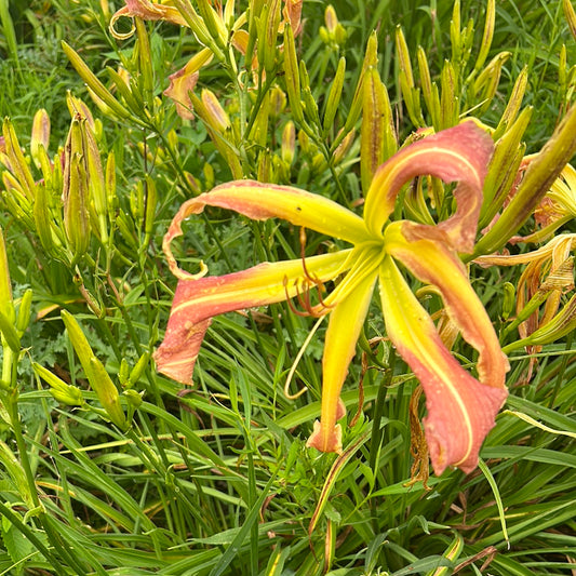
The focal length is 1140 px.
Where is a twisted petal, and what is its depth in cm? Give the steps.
Location: (439, 378)
Endpoints: (385, 259), (476, 465)
Size in pixels = sqrt((476 - 385)^2 + (465 - 259)^2) = 225 px
Real size: about 9.9 cm
Depth = focal length * real size / size in pixels = 1140 * 9.9 / 225 = 50.2 cm
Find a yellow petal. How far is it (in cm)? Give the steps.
Location: (230, 299)
Endpoints: (155, 353), (349, 252)
Size in pixels = sqrt((349 - 155)^2 + (353 - 252)^2) = 219 px
Real size: about 11.0 cm
Depth = focal length * real size / size in pixels = 1140 * 11.0 / 219 = 57.3 cm
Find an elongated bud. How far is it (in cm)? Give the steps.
Location: (95, 372)
Endpoints: (63, 310), (124, 428)
Size in pixels = sqrt((124 - 63)^2 + (428 - 310)^2) = 133 px
Real size: about 7.0 cm
Depth = focal length * real size / size in pixels = 1140 * 7.0 / 133 = 60.0 cm
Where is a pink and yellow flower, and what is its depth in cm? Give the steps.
Location: (356, 290)
Endpoints: (168, 231), (492, 329)
Size in pixels = sqrt((492 - 168)^2 + (329 - 231)^2) = 338 px
Real size: about 16.4 cm
Depth = focal length * real size / size in pixels = 1140 * 16.4 / 338 = 55.3 cm
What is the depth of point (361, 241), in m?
0.581
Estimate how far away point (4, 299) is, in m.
0.604
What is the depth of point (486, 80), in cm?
78.6
